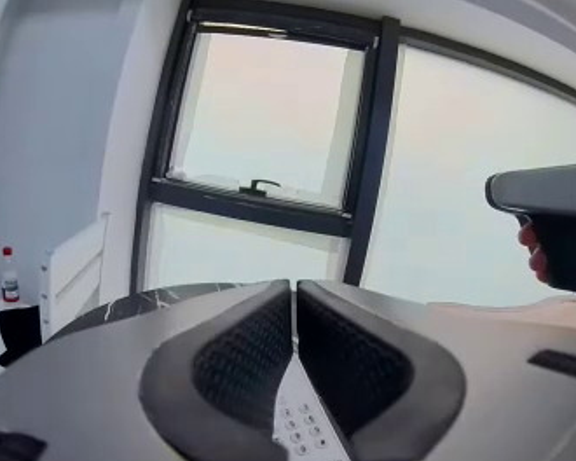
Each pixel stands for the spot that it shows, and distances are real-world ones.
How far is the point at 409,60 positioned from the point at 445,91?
9.11 inches

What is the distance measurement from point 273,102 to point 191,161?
1.493 feet

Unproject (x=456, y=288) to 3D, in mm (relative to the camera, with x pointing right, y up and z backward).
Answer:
(829, -332, -1227)

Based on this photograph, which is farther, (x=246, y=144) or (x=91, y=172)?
(x=246, y=144)

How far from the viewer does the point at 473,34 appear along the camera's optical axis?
766 millimetres

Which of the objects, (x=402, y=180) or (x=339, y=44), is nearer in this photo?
(x=339, y=44)

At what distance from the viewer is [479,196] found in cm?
110.7

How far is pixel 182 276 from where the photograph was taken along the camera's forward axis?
4.073 feet

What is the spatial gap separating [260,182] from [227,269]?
42.8 centimetres

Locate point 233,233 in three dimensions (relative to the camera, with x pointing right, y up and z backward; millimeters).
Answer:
(-242, -16, -1175)

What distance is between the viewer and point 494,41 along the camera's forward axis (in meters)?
0.76

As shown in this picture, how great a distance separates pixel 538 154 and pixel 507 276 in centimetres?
67.8

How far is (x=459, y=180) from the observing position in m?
1.09

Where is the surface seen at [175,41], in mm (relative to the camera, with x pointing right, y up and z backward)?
(-499, 775, -875)

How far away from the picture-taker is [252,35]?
0.89m

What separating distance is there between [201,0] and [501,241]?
1892 mm

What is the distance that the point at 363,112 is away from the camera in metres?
0.97

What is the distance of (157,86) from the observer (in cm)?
92.1

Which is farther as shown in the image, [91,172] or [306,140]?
[306,140]

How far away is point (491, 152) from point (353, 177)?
0.74 meters

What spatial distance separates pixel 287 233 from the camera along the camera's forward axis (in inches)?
45.93
